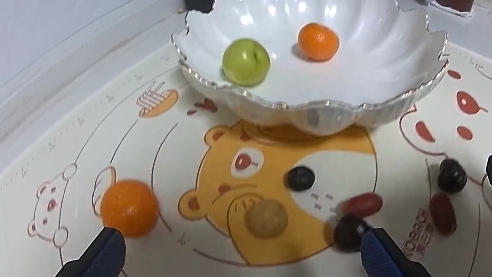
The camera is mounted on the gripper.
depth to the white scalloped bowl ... 0.274 m
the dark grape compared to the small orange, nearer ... The dark grape
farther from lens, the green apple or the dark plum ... The green apple
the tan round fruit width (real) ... 0.029 m
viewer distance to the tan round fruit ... 0.189 m
